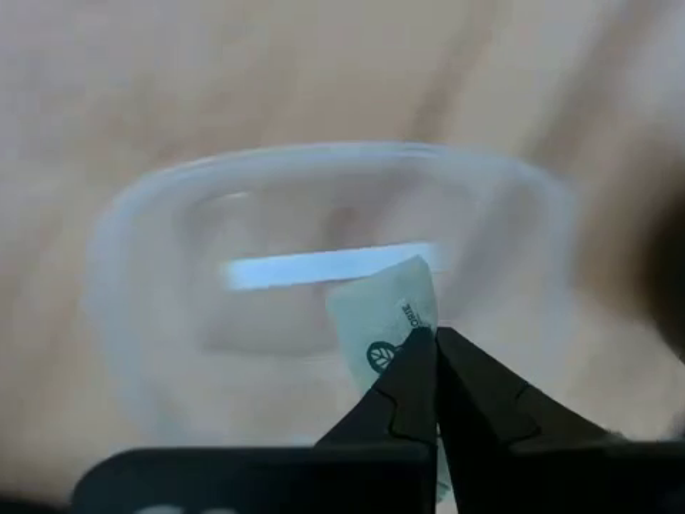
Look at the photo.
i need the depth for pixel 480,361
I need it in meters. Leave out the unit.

0.082

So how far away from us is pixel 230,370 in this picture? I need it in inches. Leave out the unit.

7.7

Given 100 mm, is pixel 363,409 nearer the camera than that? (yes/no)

yes

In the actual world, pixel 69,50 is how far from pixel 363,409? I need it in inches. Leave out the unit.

6.0

